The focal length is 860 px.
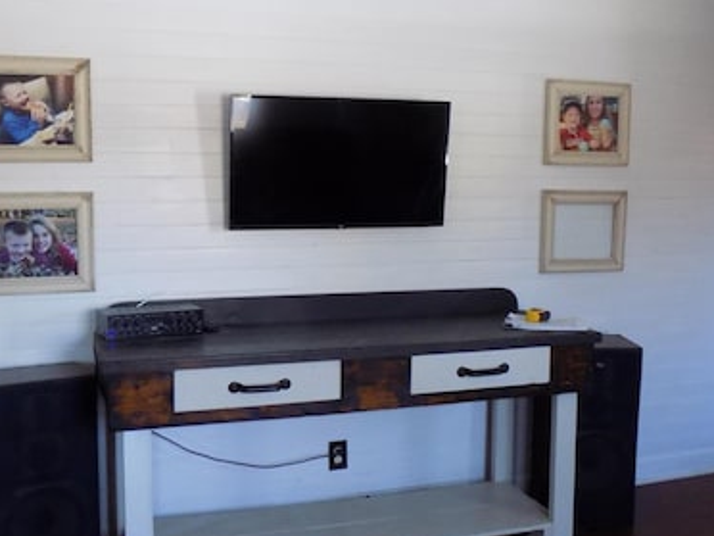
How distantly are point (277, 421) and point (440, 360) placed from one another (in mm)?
817

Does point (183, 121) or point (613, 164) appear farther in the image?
point (613, 164)

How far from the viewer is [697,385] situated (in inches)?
164

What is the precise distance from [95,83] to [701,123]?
272 cm

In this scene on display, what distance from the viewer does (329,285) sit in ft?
11.4

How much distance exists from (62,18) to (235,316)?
4.11 feet

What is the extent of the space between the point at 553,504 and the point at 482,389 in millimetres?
582

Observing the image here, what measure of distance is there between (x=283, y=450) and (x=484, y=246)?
1202 mm

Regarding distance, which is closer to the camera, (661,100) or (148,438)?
(148,438)

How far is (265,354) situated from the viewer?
2.83 meters

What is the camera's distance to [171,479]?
3369 mm

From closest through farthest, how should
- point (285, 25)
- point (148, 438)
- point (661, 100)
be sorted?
point (148, 438) < point (285, 25) < point (661, 100)

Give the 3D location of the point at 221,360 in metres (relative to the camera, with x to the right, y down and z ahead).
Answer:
(-0.44, 0.30, 2.78)

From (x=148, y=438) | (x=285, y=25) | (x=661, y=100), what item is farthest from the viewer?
(x=661, y=100)

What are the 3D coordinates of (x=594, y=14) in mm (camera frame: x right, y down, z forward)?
(1040, -1112, 3769)

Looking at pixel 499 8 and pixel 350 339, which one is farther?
pixel 499 8

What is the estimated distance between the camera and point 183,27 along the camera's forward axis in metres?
3.21

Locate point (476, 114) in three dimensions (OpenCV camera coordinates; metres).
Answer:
(0.50, -0.65, 3.62)

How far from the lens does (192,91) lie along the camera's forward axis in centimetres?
324

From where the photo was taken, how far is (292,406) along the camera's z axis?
114 inches

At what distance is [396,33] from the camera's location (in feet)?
11.4

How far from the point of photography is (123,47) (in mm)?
3141

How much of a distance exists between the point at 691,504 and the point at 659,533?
1.27 feet
